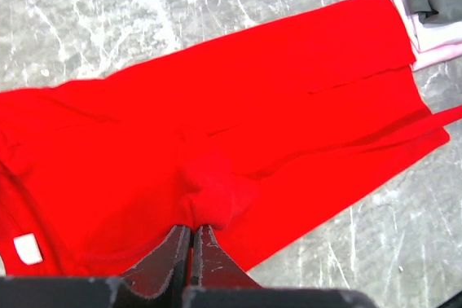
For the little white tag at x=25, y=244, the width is 17 mm.
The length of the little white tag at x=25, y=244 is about 27 mm.
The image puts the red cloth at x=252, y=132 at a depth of 384 mm.
